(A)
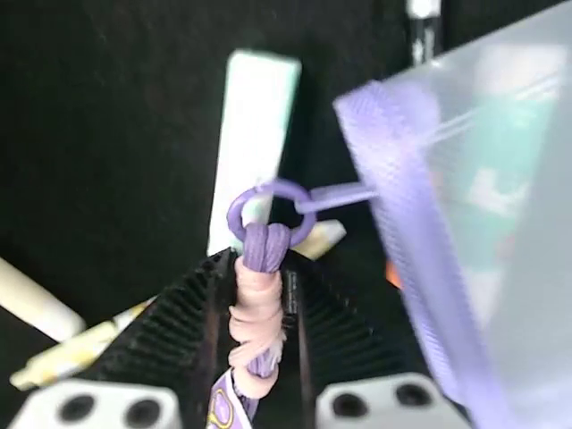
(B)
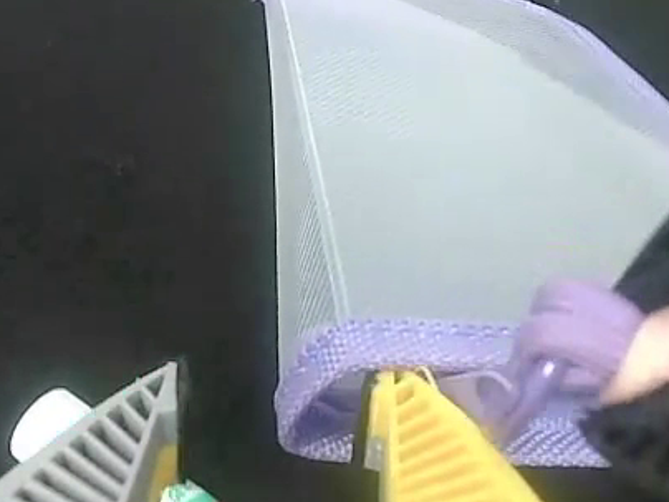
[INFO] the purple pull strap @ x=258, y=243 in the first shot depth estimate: 11.0 centimeters.
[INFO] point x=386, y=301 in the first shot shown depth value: 14.5 centimeters.
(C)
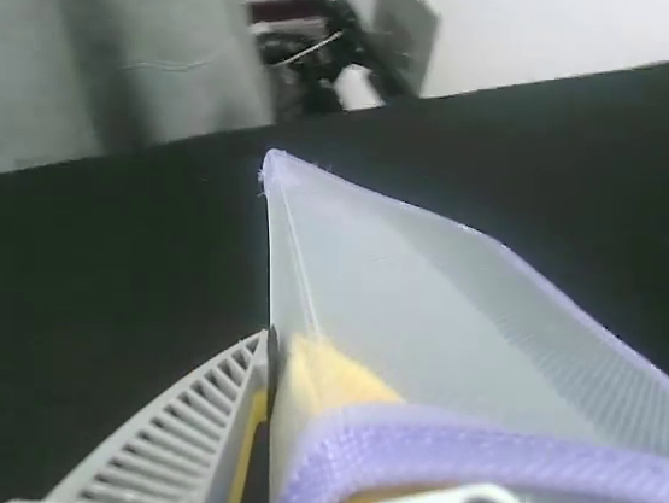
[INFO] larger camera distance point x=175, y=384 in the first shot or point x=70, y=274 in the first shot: Point x=70, y=274 in the first shot.
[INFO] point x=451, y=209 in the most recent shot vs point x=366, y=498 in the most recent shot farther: Point x=451, y=209 in the most recent shot.
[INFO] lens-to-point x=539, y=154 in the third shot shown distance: 40.0 centimeters.
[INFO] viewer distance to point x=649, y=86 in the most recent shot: 45.4 centimeters.
